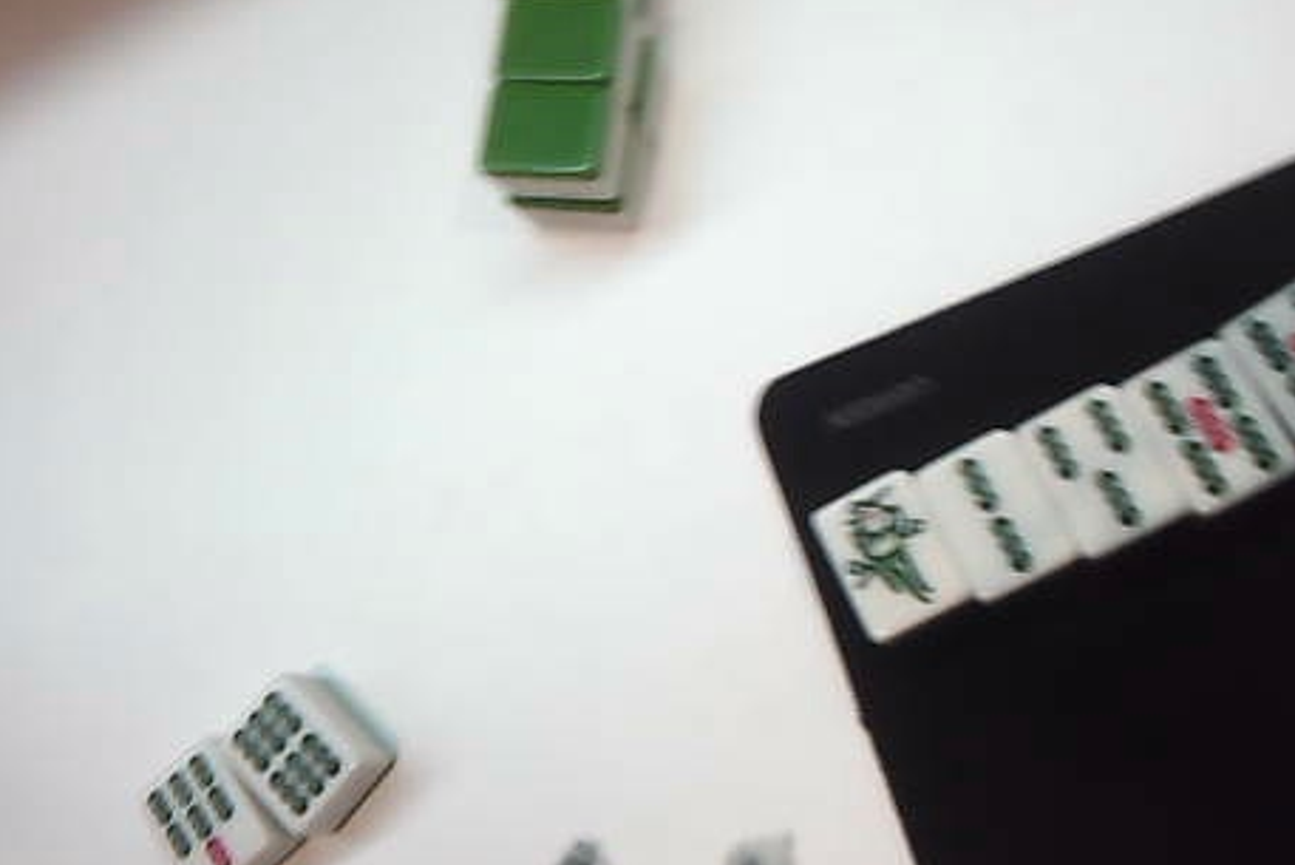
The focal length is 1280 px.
Question: Ignore everything else; how wide is the white mahjong tile at (894, 565)? Use a full sentence.
Answer: The width across the white mahjong tile at (894, 565) works out to 0.032 m.

